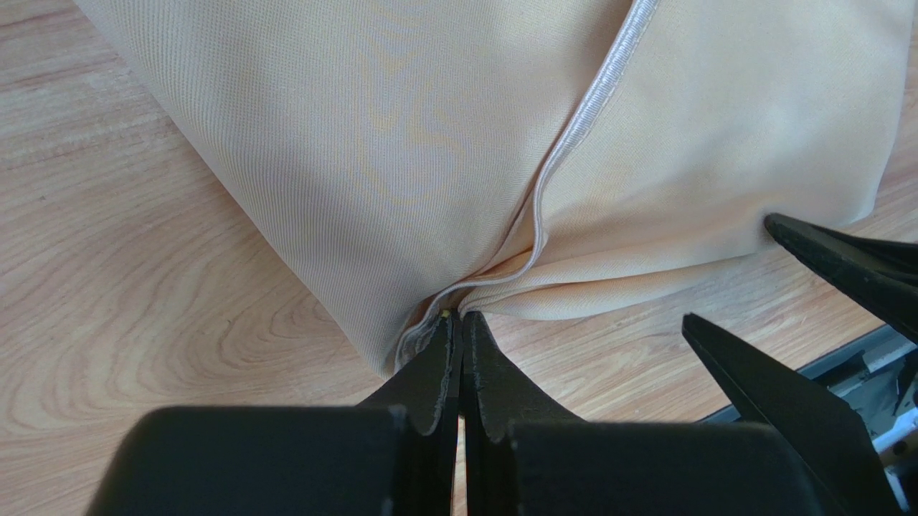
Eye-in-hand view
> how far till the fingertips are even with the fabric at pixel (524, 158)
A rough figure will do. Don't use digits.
Three centimetres
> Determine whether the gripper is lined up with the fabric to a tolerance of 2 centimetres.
No
